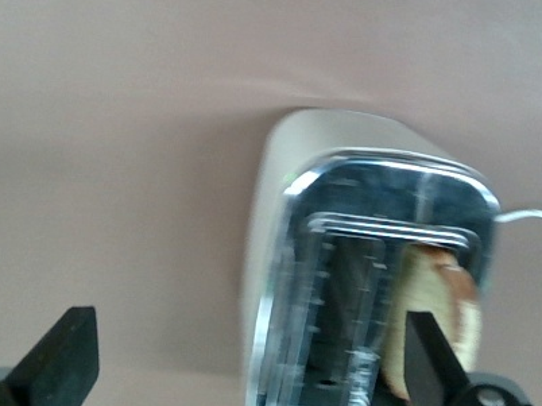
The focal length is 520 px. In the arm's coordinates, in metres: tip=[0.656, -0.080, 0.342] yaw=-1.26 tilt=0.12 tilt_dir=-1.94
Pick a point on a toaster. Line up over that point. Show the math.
Toaster: at (322, 250)
Spot straight below the gripper: (241, 125)
Offset right in the image: about 0.049 m
Offset up in the image: about -0.053 m
Image right, in the arm's axes = (cos(yaw), sin(yaw)) = (cos(-1.26), sin(-1.26)) = (0.306, -0.952)
Image up, in the arm's axes = (-sin(yaw), cos(yaw)) = (0.952, 0.306)
Move = offset right * image right + offset up * image up = 0.049 * (0.306, -0.952) + (-0.053) * (0.952, 0.306) = (-0.035, -0.063) m
Target = tip + move = (0.656, -0.080) + (-0.035, -0.063) = (0.621, -0.143) m
Length of the move = sqrt((-0.035)^2 + (-0.063)^2) = 0.072 m
Lined up before the move (within 0.02 m)? 0.072 >= 0.02, so no
